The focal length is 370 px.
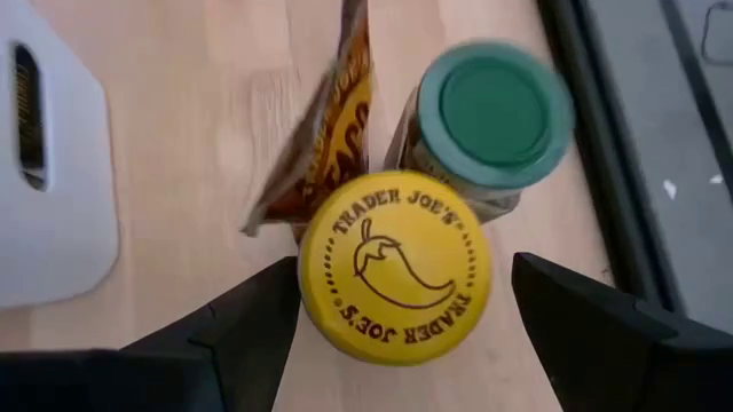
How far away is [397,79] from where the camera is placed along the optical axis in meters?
0.216

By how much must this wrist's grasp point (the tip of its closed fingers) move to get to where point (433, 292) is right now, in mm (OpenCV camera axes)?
(4, 1, -24)

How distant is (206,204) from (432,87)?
141 mm

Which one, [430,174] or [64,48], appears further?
[64,48]

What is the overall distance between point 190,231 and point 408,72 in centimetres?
14.9

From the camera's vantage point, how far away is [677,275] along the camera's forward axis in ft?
0.625

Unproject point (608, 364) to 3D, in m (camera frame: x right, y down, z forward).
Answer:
(0.043, 0.028, 0.066)

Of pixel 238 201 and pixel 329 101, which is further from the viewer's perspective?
pixel 238 201

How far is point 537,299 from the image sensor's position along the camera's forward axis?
0.290ft

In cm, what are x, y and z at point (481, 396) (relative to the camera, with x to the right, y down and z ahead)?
(5.7, 9.4, 18.6)

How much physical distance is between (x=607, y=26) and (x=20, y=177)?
11.52 inches

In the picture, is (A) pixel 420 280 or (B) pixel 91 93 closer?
(A) pixel 420 280

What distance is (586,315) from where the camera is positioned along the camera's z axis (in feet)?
0.239

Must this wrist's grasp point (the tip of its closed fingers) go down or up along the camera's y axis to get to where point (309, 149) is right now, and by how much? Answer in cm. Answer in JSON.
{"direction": "up", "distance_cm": 3.2}

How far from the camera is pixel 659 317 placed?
6.7cm

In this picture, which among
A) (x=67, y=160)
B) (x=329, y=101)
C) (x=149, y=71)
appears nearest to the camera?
(x=329, y=101)

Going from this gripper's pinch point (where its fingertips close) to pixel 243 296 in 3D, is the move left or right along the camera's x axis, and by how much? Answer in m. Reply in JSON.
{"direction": "left", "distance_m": 0.037}

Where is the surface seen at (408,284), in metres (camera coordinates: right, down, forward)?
(0.009, 0.017, 0.085)

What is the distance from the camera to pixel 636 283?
19.2 cm

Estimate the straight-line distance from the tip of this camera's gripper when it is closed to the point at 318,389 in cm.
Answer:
10.5

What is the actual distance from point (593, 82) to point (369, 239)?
198 millimetres

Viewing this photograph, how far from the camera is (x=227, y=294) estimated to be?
78 mm

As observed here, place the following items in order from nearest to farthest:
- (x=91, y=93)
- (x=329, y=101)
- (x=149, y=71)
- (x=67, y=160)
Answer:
(x=329, y=101) → (x=67, y=160) → (x=91, y=93) → (x=149, y=71)

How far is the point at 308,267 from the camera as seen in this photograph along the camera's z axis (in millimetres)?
83

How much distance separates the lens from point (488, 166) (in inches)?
3.82

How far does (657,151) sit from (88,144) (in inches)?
11.57

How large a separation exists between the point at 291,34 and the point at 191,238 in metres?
0.128
